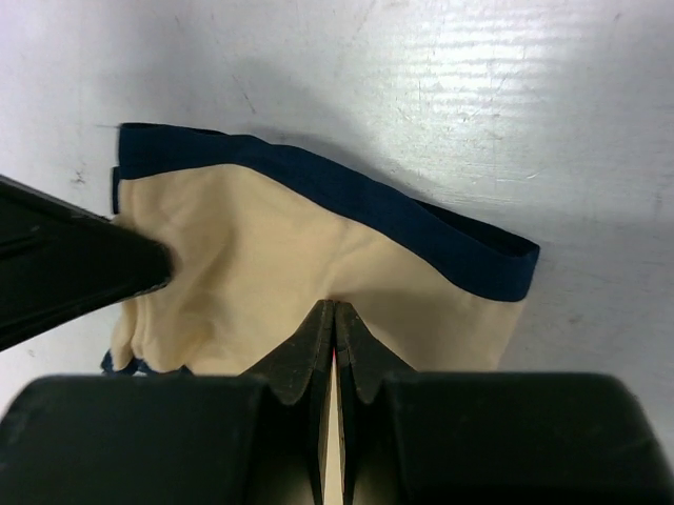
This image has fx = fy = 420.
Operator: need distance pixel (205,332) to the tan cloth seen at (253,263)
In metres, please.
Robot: Around 0.039 m, point to point.
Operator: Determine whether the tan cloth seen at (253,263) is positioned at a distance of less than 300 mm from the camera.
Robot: yes
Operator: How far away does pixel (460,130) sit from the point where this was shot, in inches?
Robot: Pixel (460,130) sits about 4.9 in away.
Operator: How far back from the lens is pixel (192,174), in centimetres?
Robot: 14.0 cm from the camera.
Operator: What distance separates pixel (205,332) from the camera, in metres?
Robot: I'd estimate 0.170 m.
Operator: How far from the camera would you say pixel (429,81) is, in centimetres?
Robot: Pixel (429,81) sits about 12.4 cm away.
